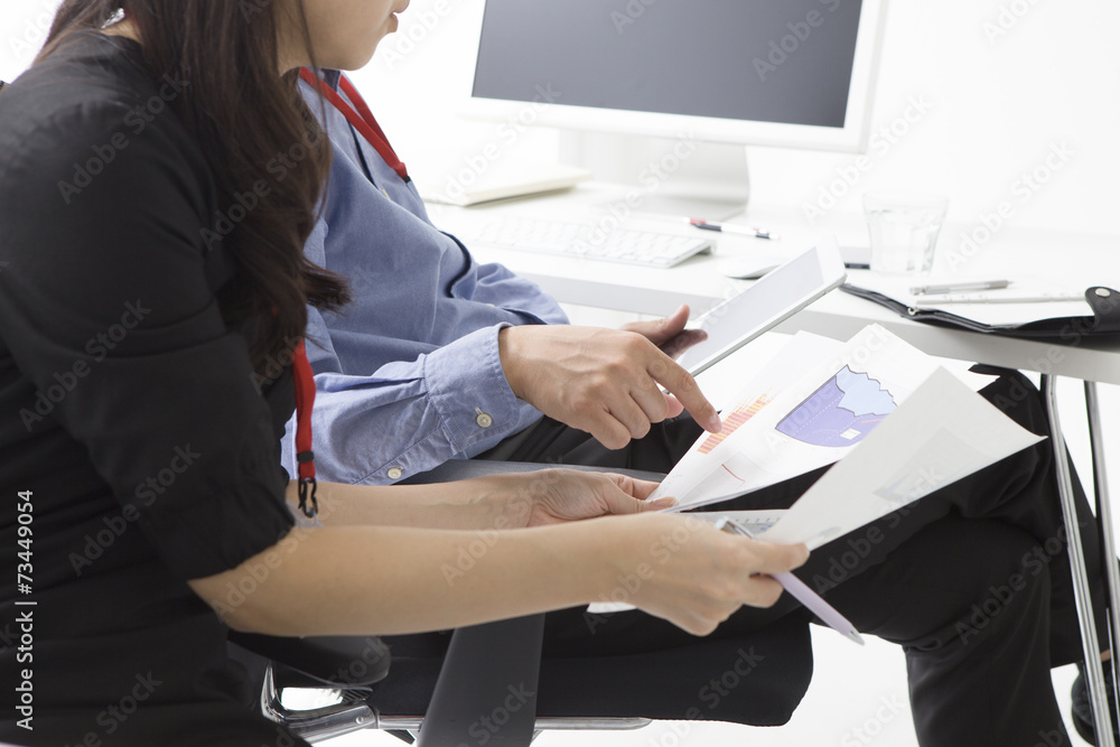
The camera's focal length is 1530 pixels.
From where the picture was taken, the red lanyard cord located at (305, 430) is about 92 cm away.
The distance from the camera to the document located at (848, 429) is 95 cm.
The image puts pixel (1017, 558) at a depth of 107 cm.
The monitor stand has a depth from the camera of 166 cm.
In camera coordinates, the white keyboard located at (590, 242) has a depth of 140 cm.
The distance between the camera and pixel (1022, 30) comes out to 171 cm.
